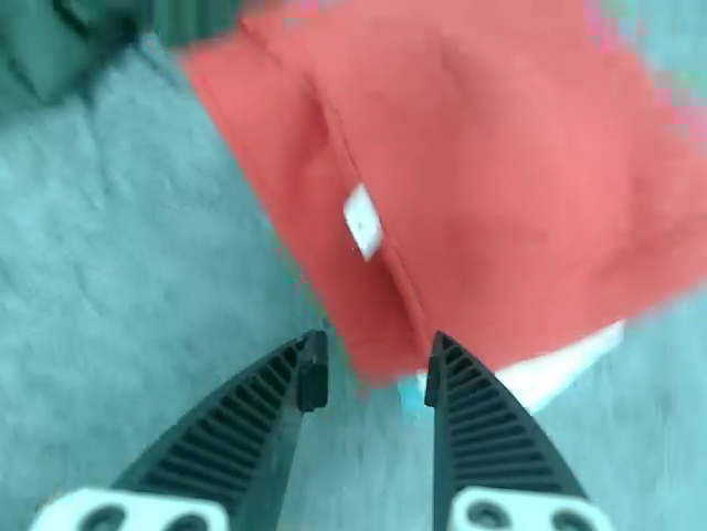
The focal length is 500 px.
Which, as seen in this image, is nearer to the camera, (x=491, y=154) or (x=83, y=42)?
(x=491, y=154)

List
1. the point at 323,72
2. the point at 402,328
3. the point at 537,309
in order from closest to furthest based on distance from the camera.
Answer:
1. the point at 323,72
2. the point at 537,309
3. the point at 402,328

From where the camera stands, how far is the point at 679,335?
1.011 ft

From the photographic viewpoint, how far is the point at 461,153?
169mm

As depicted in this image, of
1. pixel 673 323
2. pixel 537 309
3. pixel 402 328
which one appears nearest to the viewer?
pixel 537 309

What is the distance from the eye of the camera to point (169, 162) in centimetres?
23.2

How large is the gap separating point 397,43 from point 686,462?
1.000 ft

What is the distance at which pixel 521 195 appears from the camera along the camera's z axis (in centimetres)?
17.2

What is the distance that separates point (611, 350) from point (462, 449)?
0.242 m

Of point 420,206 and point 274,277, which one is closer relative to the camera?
point 420,206

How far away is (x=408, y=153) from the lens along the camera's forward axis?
0.165 meters

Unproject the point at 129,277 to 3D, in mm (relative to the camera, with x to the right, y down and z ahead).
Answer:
(-106, 5, 226)

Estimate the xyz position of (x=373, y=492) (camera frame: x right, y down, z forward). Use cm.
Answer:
(0.5, 11.4, 25.2)

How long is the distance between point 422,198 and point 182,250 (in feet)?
0.405

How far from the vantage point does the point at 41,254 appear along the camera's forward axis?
0.712ft

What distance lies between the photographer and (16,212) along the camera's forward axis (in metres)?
0.215

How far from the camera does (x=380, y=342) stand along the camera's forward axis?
204 millimetres

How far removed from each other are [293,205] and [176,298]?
9.4 cm

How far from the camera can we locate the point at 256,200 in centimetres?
24.2

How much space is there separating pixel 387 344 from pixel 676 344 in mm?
210

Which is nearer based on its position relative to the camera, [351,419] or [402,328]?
[402,328]

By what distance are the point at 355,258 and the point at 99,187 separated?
4.95 inches

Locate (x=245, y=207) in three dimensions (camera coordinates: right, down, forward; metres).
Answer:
(-0.057, -0.028, 0.240)
